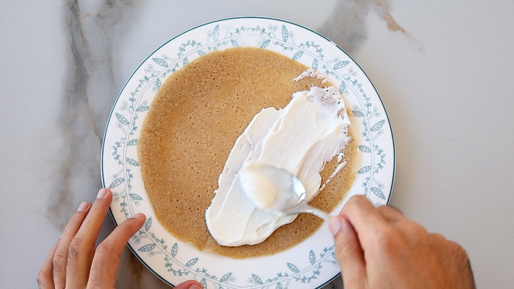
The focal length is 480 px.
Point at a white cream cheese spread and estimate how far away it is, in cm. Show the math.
Pixel: (280, 149)
Edges: (216, 241), (336, 89)
Size in pixels = √((336 − 216)² + (241 − 89)²) = 194 px
Real size ≈ 16.8 cm
Depth = focal length × real size ÷ size in pixels = 480 × 16.8 ÷ 194 = 41.6 cm
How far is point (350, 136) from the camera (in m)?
0.42
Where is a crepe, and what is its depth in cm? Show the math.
Pixel: (210, 138)
Edges: (212, 251), (232, 48)
Size in pixels = √((232 − 212)² + (251 − 48)²) = 204 px
Real size ≈ 18.0 cm
Depth = focal length × real size ÷ size in pixels = 480 × 18.0 ÷ 204 = 42.4 cm
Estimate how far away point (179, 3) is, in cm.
46.2
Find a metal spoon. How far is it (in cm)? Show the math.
Pixel: (280, 188)
Edges: (240, 170), (329, 218)
Size in pixels = √((329 − 240)² + (218 − 170)²) = 101 px
Real size ≈ 8.5 cm
Depth = focal length × real size ÷ size in pixels = 480 × 8.5 ÷ 101 = 40.4 cm
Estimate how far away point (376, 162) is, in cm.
41.9
